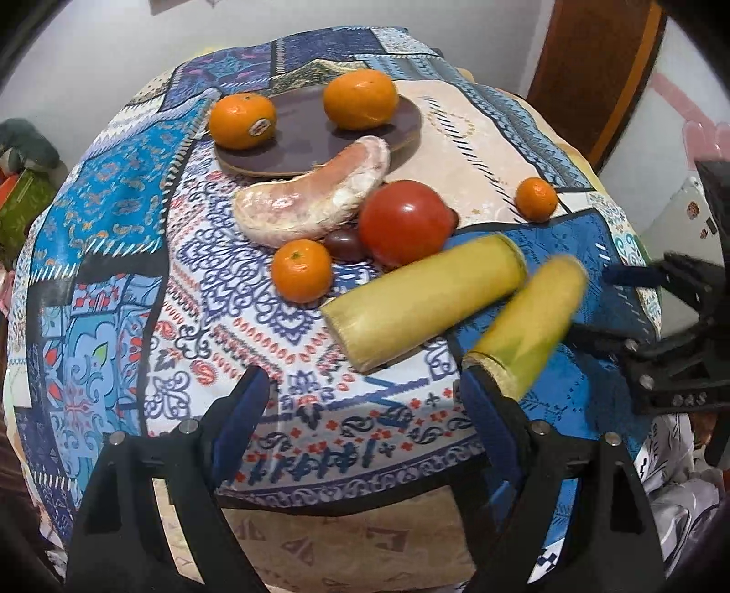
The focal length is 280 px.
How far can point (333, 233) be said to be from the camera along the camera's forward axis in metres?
0.16

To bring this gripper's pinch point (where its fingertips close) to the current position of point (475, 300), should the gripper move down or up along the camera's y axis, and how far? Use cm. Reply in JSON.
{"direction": "up", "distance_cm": 3.2}

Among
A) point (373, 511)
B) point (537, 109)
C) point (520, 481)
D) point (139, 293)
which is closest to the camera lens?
point (520, 481)

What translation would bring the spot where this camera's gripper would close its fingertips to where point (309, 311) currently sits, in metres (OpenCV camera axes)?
(-0.030, -0.026, 0.015)

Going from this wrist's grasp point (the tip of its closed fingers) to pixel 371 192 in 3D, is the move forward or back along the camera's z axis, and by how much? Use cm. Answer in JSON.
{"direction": "forward", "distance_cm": 2.6}

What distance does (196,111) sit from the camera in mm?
245

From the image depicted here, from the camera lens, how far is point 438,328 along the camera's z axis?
124 millimetres

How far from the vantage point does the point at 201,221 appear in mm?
168

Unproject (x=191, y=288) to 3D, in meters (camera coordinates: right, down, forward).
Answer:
(-0.106, -0.004, 0.147)

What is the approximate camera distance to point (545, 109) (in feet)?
4.50

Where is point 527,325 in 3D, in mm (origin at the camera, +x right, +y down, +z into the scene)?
(74, 14, 114)

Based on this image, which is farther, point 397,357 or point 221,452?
point 397,357

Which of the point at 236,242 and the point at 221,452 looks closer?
the point at 221,452

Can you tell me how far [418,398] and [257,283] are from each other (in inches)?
4.17

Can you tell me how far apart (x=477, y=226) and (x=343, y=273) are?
0.326 ft

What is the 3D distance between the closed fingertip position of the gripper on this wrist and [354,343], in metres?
0.02

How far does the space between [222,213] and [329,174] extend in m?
0.08

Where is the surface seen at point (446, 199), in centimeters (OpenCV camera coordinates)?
(5.8, -6.9, 19.1)

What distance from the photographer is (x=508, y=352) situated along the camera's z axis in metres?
0.11

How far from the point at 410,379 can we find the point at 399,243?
65 millimetres

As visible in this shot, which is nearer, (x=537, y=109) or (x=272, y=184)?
(x=272, y=184)

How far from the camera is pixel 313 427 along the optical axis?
0.11 m

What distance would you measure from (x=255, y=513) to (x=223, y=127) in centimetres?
26.0

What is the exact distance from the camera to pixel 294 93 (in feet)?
0.84

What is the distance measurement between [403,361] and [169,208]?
0.20m

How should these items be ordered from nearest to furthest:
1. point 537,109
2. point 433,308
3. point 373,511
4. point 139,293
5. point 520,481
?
point 520,481 → point 373,511 → point 433,308 → point 139,293 → point 537,109

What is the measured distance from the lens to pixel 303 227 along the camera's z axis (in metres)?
0.15
